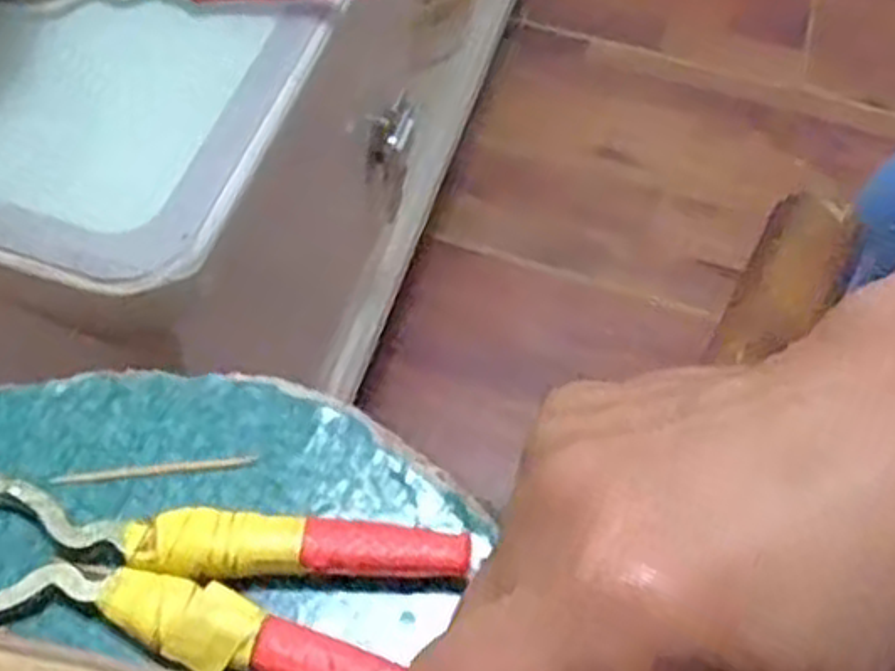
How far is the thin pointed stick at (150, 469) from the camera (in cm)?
30.9
